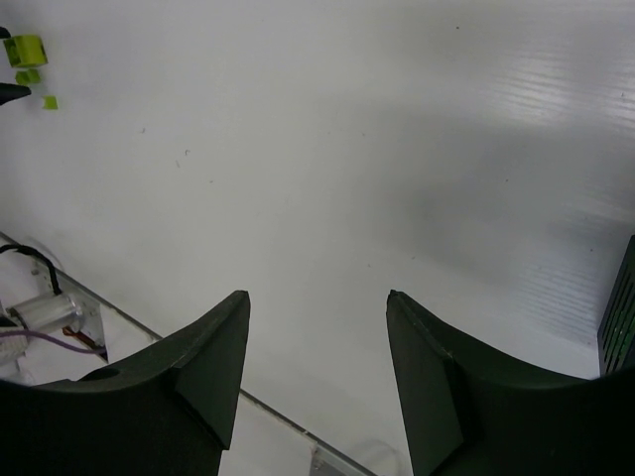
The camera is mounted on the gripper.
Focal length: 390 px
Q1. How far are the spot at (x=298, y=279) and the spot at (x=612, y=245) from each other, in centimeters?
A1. approx 25cm

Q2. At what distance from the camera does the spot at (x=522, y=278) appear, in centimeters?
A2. Estimated at 27cm.

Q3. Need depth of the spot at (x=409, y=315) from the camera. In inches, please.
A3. The depth is 4in.

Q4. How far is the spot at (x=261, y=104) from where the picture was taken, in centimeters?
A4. Its depth is about 34cm.

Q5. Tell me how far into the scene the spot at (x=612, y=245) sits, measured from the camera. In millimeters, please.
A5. 237mm.

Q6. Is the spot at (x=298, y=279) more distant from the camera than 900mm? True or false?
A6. False

